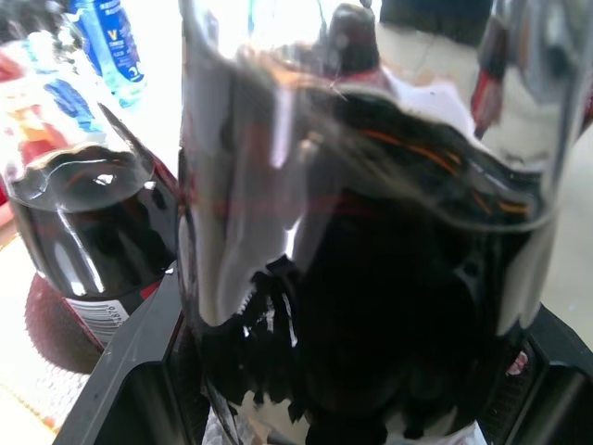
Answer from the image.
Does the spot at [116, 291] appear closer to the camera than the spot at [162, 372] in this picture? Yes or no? no
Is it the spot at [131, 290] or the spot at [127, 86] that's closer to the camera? the spot at [131, 290]
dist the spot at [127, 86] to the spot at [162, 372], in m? 0.425 metres
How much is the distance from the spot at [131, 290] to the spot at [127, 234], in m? 0.018 metres
